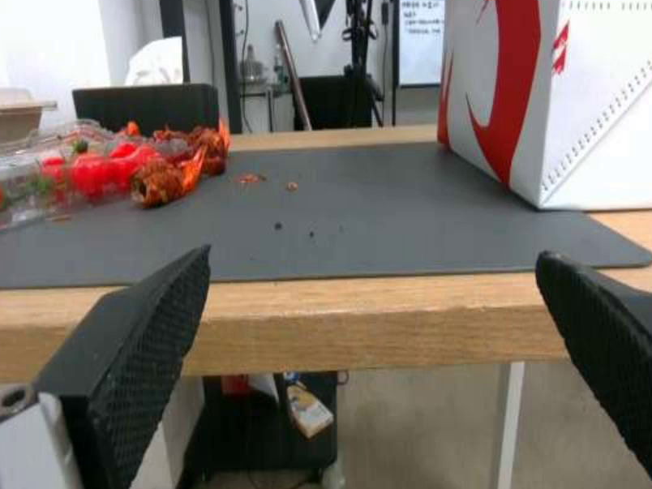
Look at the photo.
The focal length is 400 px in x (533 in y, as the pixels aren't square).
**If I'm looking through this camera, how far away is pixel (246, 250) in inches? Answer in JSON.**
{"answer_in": 9.3}

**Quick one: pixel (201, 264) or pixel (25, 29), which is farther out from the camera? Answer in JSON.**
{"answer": "pixel (25, 29)"}

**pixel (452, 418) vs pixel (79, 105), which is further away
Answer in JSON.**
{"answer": "pixel (452, 418)"}

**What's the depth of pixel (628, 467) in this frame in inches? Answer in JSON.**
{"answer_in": 43.8}

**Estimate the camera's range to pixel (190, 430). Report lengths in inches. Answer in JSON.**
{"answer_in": 46.3}

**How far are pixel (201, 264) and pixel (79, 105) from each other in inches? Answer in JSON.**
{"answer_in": 28.9}

